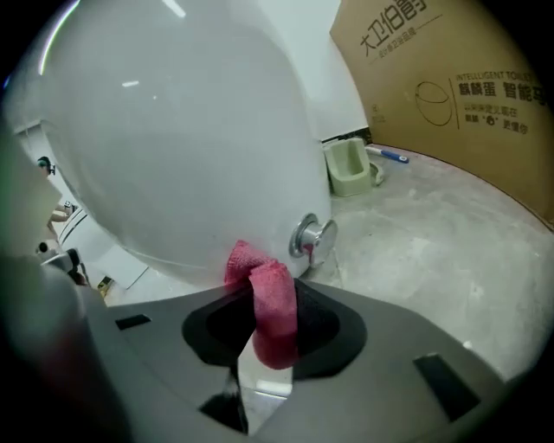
pixel (279, 321) distance from the pink cloth near (265, 285) ... 1.3 in
pixel (326, 118) distance from pixel (330, 297) ... 30.8 in
pixel (254, 282) distance from pixel (357, 194) ... 12.0 in
pixel (360, 105) distance from pixel (265, 329) ... 35.3 in
depth to the pink cloth near (265, 285) ... 3.2 in
pixel (265, 329) observed depth ... 3.3 in
pixel (357, 194) depth (from camera) ... 11.2 in
viewer distance to pixel (254, 282) ... 3.3 in
